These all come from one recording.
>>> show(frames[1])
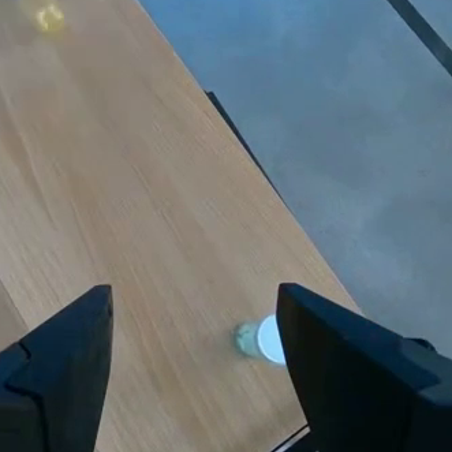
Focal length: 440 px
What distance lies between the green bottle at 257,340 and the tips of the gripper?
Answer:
14 cm.
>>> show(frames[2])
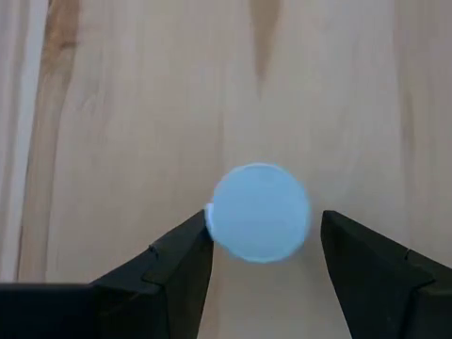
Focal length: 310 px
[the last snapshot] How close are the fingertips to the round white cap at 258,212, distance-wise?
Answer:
4 cm.
